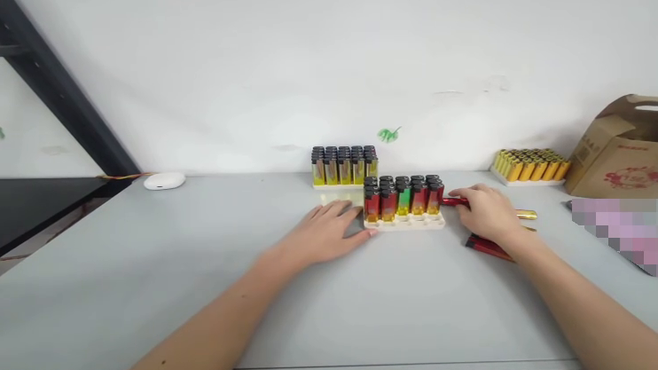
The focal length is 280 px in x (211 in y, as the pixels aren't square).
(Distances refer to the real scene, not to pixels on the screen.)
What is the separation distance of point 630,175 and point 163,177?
0.797 meters

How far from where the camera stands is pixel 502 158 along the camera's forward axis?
1.620 ft

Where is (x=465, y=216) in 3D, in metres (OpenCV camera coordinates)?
(0.193, 0.058, 0.379)

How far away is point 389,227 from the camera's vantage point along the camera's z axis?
0.406 m

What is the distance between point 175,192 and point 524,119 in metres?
0.660

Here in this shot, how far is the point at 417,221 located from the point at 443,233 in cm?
4.3

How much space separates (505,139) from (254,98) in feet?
1.516

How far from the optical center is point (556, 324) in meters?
0.255

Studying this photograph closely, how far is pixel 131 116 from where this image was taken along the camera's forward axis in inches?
21.02

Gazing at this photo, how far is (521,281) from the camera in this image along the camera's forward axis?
0.304 m

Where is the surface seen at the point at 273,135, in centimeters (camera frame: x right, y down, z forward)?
(-9.6, -11.9, 52.2)

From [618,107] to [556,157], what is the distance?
0.436 feet

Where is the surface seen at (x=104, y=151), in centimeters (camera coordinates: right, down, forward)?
(-39.3, -8.3, 56.6)

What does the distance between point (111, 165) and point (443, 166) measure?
0.642 metres

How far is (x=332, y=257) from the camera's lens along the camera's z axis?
353mm

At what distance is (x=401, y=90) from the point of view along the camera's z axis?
43.5cm

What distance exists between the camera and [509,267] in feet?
1.066

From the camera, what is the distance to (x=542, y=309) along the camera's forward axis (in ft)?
0.899
